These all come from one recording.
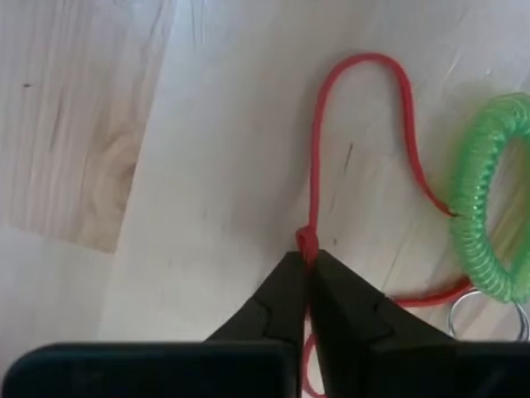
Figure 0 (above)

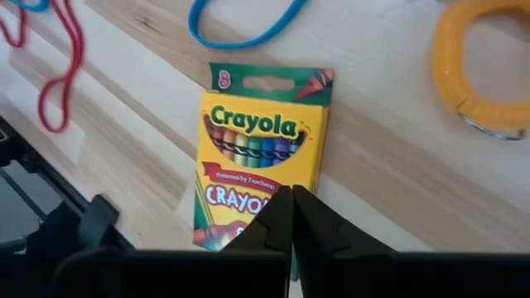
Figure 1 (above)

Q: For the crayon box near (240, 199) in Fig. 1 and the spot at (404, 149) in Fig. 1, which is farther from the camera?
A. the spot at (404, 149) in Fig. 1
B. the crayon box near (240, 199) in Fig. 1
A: B.
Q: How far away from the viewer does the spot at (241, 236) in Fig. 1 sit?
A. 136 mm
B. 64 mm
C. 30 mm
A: B.
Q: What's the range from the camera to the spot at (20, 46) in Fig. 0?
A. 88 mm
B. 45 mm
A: A.
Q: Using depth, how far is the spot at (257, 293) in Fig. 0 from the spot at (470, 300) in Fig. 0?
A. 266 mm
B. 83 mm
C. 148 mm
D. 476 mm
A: B.
